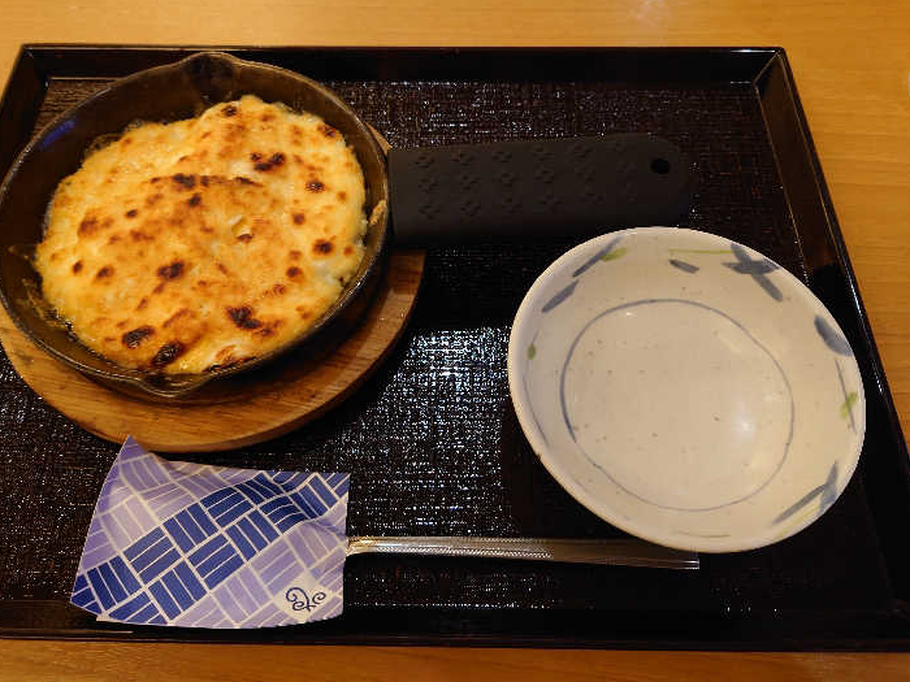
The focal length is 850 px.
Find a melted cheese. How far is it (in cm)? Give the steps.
Location: (204, 237)
Endpoints: (46, 296), (363, 177)
Apparent size = sqrt((363 - 46)**2 + (296 - 177)**2) = 339 px
Physical size ~ 13.6 cm
Depth = focal length * physical size / apparent size = 850 * 13.6 / 339 = 34.1 cm
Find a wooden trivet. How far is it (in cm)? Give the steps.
Location: (230, 395)
Endpoints: (59, 411), (390, 348)
Apparent size = sqrt((390 - 59)**2 + (411 - 348)**2) = 337 px
Physical size ~ 13.1 cm
Depth = focal length * physical size / apparent size = 850 * 13.1 / 337 = 33.0 cm
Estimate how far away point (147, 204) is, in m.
0.343
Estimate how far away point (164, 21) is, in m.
0.463
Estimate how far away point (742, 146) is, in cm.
40.7
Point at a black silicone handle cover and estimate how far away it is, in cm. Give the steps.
Location: (536, 190)
Endpoints: (390, 198), (692, 177)
Apparent size = sqrt((692 - 390)**2 + (198 - 177)**2) = 303 px
Physical size ~ 11.9 cm
Depth = focal length * physical size / apparent size = 850 * 11.9 / 303 = 33.4 cm
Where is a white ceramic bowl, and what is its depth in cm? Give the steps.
Location: (685, 389)
Endpoints: (524, 298), (846, 479)
Apparent size = sqrt((846 - 524)**2 + (479 - 298)**2) = 369 px
Physical size ~ 14.2 cm
Depth = focal length * physical size / apparent size = 850 * 14.2 / 369 = 32.7 cm
